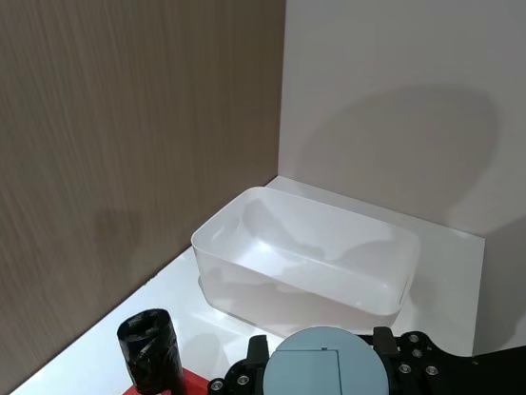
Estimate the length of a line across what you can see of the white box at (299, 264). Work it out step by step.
True size ≈ 22.0 cm
Edges: (279, 334), (318, 203)
Apparent size = √((318 - 279)² + (334 - 203)²) = 137 px
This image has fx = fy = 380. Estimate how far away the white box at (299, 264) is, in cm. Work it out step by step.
Depth = focal length · true size / apparent size = 380 · 22.0 / 137 = 61.0 cm
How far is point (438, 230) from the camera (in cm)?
79.9
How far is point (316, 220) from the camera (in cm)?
63.9
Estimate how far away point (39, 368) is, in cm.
47.0
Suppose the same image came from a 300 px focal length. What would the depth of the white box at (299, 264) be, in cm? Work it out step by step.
Depth = focal length · true size / apparent size = 300 · 22.0 / 137 = 48.2 cm
